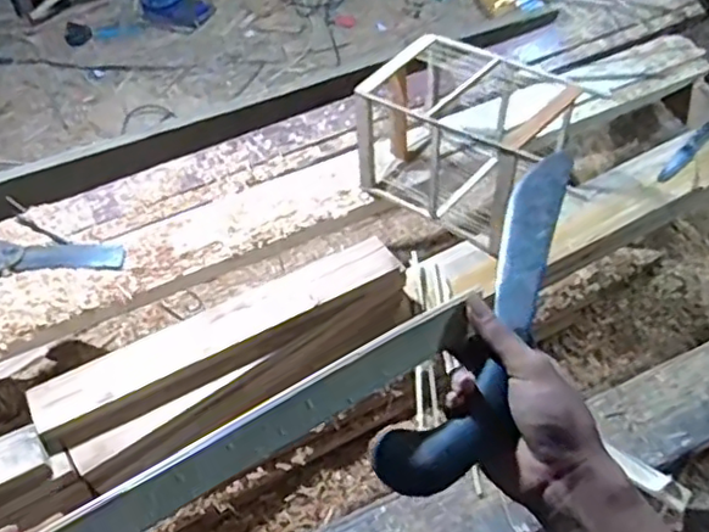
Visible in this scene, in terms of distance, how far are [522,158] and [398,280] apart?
0.856 ft

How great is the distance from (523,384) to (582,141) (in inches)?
73.49

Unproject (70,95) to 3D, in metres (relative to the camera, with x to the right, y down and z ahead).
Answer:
(-0.985, -0.591, 2.353)

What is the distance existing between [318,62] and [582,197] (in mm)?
1423

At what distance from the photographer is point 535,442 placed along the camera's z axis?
1.432 ft

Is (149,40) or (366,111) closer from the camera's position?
(366,111)

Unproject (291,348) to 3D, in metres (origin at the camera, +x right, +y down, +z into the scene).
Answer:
(-0.094, 0.124, 1.036)

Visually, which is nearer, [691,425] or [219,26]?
[691,425]

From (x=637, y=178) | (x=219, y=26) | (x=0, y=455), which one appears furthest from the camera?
(x=219, y=26)

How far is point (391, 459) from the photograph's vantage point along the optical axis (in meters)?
0.439

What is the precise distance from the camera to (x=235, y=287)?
1789 mm

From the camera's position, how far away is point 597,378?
156.6cm

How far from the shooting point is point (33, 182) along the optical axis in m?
1.502

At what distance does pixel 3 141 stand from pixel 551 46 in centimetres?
166.6

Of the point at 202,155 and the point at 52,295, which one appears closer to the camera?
the point at 52,295

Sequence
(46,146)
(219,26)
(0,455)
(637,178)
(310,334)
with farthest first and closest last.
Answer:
(219,26) → (46,146) → (637,178) → (310,334) → (0,455)

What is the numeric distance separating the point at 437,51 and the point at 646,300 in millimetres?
831

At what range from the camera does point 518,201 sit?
0.615m

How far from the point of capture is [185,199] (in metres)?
1.307

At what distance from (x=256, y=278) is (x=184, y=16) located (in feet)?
4.362

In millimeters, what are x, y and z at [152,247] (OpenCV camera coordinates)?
(-369, -33, 1253)

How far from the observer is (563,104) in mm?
1176

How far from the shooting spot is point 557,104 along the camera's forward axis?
117.5 centimetres
